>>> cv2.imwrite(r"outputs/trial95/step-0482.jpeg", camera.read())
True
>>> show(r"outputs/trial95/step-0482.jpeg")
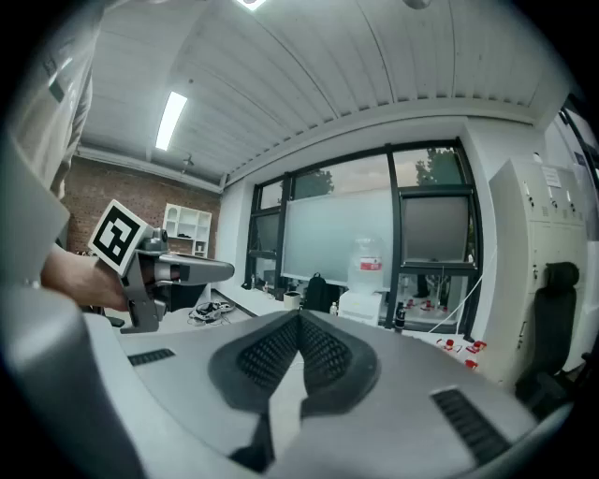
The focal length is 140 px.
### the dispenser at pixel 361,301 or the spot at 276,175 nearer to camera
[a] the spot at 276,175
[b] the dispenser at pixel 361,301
b

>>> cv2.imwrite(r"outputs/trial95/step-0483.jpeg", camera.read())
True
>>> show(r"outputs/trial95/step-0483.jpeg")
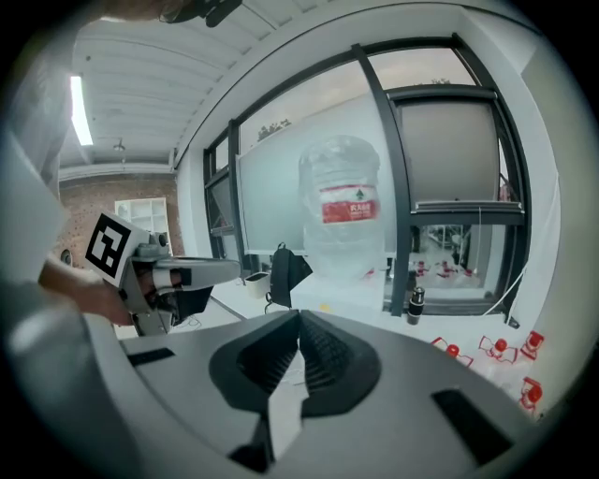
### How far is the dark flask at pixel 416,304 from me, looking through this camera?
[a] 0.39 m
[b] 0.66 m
b

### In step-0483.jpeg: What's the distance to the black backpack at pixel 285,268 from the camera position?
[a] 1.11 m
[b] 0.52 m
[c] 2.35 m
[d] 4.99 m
a

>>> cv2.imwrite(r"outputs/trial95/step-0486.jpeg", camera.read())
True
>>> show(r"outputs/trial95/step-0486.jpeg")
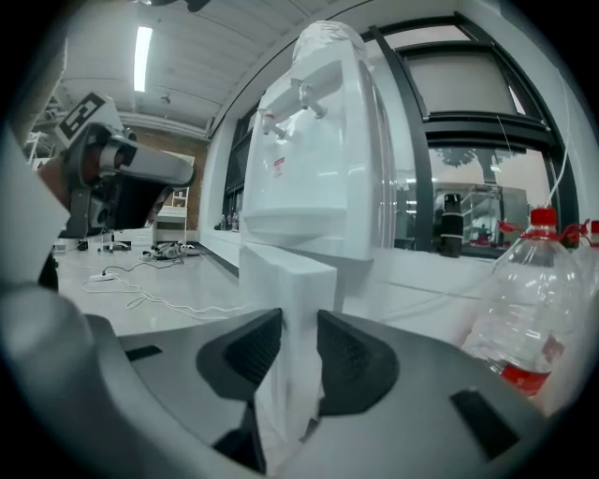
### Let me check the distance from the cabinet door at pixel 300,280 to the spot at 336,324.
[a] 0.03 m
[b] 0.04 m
b

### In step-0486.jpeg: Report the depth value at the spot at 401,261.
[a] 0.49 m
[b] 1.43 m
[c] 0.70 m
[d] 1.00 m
a

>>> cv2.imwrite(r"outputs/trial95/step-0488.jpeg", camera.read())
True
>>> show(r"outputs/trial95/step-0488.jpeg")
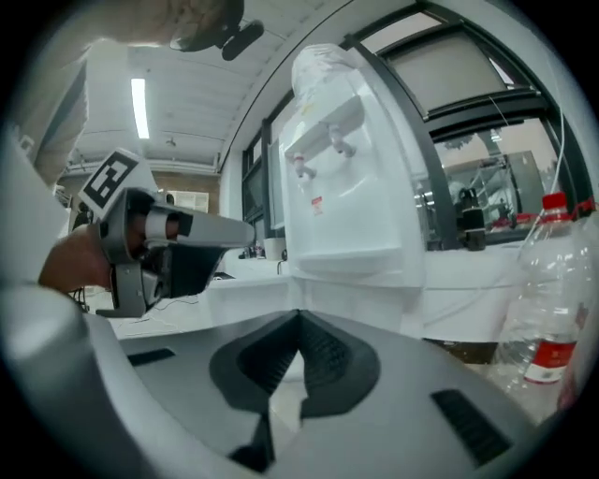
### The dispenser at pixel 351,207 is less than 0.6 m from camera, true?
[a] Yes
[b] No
a

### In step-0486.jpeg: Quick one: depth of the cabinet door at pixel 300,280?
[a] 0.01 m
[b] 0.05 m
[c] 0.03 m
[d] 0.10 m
d

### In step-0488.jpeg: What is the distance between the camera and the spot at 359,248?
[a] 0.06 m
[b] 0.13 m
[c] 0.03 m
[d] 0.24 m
d

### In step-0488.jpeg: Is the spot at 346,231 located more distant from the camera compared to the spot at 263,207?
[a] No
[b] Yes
a

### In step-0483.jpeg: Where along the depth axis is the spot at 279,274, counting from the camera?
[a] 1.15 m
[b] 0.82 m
a

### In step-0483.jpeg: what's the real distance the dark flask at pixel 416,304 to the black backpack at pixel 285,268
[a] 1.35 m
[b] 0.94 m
b

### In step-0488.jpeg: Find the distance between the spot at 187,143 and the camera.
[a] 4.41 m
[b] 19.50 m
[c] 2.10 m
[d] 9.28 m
c

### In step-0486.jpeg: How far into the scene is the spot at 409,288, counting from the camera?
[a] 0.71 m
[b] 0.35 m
b

